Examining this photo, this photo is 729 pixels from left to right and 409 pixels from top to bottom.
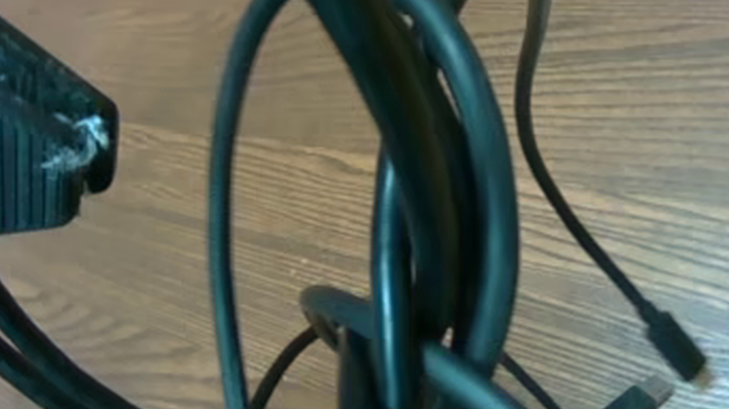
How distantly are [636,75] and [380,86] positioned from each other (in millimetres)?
382

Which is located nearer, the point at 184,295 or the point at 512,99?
the point at 512,99

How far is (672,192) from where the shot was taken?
372 millimetres

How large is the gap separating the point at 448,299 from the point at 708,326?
29.9cm

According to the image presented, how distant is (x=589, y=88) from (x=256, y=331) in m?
0.27

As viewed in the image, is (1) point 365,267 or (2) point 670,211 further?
(1) point 365,267

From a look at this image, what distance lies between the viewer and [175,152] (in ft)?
1.93

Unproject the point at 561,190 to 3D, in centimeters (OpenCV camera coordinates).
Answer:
(11.8, -0.8, 40.4)

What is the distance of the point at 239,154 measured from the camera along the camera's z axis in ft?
1.81

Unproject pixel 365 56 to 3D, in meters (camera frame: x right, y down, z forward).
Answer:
(0.000, -0.016, 0.075)

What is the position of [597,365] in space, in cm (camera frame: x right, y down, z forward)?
(12.2, 8.4, 35.0)

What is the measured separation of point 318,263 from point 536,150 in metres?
0.16

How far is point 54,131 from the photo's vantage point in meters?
0.09

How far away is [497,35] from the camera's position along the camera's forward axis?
48.0 centimetres

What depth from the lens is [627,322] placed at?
0.35 metres

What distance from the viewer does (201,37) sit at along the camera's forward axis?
2.102ft

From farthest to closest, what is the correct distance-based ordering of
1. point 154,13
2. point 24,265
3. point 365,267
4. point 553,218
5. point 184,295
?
point 154,13, point 24,265, point 184,295, point 365,267, point 553,218

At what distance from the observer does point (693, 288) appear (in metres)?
0.34

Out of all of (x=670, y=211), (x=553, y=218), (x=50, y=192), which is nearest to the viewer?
(x=50, y=192)

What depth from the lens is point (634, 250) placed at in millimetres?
367

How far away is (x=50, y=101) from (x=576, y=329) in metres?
0.32

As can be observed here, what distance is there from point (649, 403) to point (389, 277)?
0.29 metres
